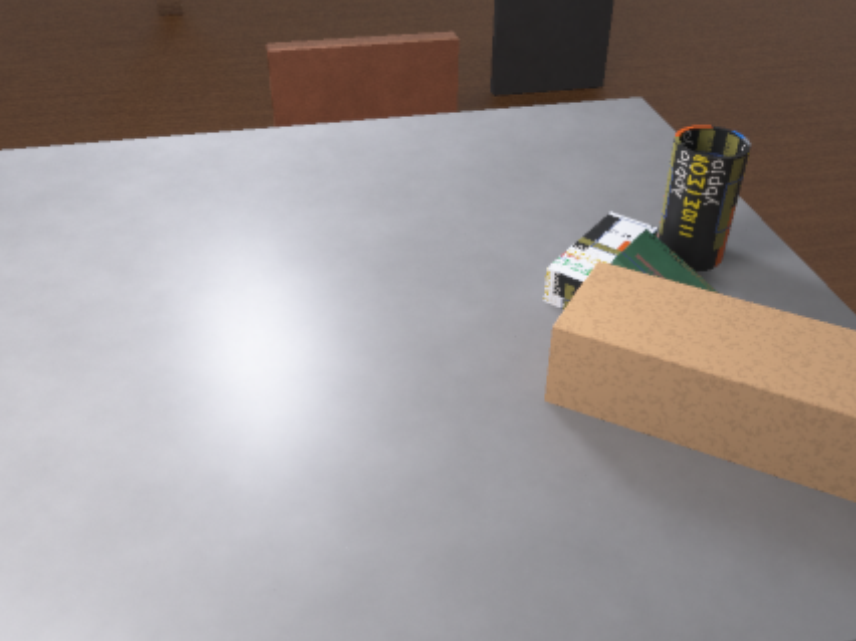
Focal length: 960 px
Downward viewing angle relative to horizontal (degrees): 36°
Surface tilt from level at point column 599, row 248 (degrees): 0°
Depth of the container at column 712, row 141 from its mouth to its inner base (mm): 97mm
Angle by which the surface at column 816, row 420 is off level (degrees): 90°
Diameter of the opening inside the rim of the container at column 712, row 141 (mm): 53mm
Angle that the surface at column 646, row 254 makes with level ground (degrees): 26°
